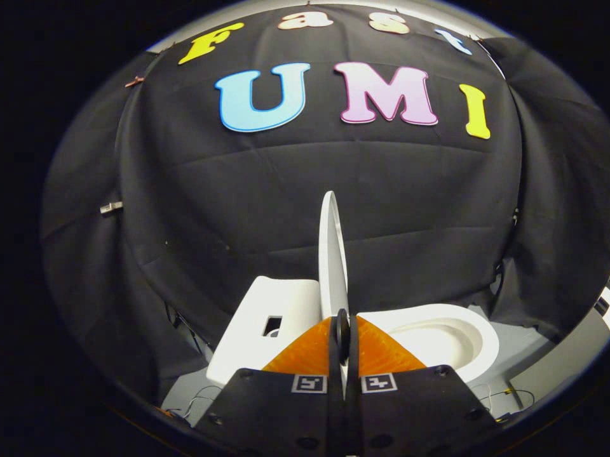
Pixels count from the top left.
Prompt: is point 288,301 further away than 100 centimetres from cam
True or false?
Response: false

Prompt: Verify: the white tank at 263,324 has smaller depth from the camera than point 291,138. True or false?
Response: true

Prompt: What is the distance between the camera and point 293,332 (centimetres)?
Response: about 36.1 centimetres

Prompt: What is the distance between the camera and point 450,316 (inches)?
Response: about 17.9 inches

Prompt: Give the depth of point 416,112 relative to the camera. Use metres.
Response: about 0.564 metres

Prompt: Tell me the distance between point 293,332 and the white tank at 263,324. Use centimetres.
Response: about 6.6 centimetres

